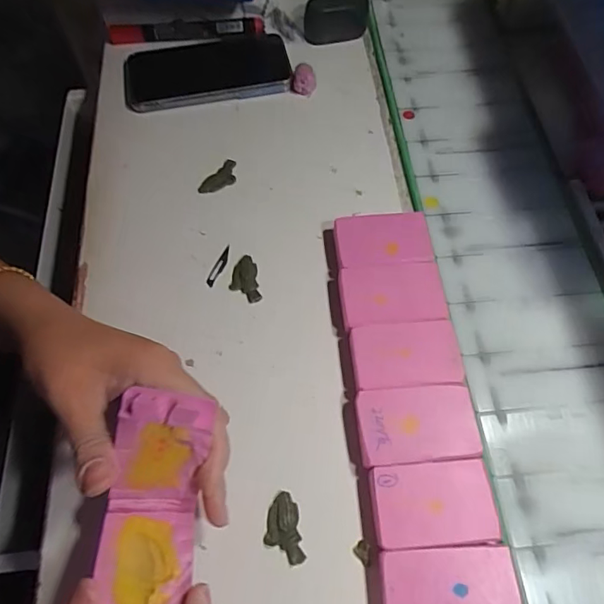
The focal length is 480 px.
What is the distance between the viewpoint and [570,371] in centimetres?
31.4

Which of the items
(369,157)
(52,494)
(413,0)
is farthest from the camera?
(413,0)

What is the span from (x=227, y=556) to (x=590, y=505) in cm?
21.2

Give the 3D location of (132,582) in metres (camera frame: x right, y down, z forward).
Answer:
(-0.079, 0.130, 0.222)

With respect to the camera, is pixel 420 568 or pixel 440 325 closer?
pixel 420 568

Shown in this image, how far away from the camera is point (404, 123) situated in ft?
1.360

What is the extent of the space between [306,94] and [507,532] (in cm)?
37.5

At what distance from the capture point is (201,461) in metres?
0.240

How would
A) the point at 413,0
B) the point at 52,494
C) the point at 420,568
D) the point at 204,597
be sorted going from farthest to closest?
1. the point at 413,0
2. the point at 52,494
3. the point at 420,568
4. the point at 204,597

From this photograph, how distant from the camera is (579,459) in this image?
290 mm

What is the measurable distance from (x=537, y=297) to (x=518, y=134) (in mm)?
155

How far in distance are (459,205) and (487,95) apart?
13.1 centimetres

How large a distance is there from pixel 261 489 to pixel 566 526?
17.6 centimetres

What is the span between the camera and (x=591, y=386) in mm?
310

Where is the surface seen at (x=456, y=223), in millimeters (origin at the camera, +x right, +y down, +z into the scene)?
(118, -59, 363)

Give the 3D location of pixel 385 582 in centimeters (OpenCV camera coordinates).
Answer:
(4.5, 15.0, 25.4)

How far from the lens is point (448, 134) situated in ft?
1.323

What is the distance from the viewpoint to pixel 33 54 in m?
1.188

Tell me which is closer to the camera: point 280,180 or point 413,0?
point 280,180

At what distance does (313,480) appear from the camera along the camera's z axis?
291mm

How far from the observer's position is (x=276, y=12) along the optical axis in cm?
47.2

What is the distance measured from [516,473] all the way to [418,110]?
0.302m

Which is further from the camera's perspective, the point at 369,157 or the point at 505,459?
the point at 369,157
